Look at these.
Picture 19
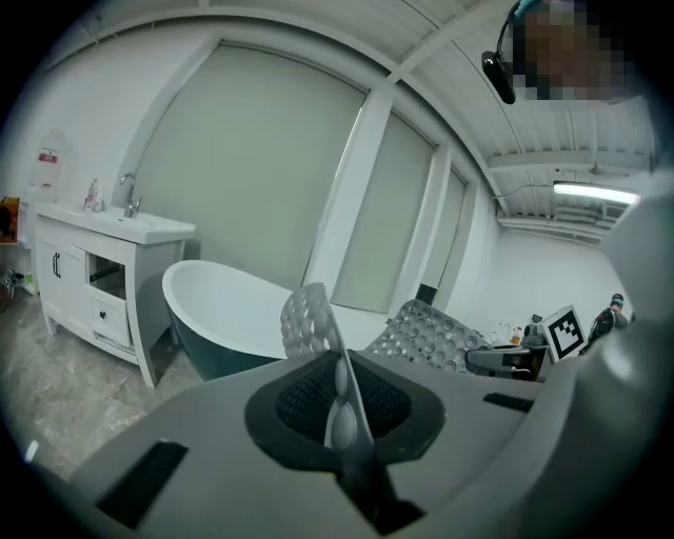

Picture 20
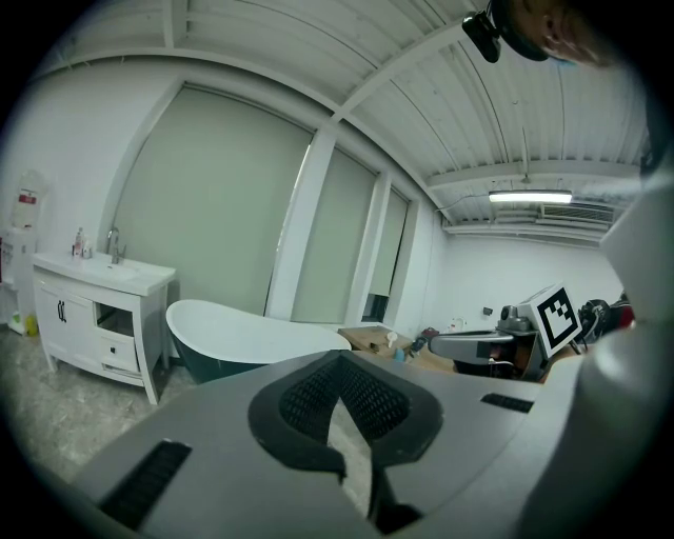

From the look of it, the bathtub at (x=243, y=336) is 107.7 centimeters from the camera.
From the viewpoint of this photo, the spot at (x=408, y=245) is 238.6 centimeters away.
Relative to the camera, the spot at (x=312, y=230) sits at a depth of 161.0 centimeters.
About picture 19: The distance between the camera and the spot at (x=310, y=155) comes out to 102.8 centimeters.
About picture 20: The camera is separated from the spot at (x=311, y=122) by 131.7 centimeters.
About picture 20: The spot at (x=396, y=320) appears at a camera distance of 232.8 centimeters.
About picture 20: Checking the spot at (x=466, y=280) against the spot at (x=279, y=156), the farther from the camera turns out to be the spot at (x=466, y=280).
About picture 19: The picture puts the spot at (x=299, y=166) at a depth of 102.4 centimeters.
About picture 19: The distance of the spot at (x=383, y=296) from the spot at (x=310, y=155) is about 144.8 centimeters.
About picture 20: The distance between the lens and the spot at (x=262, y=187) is 125.8 centimeters.
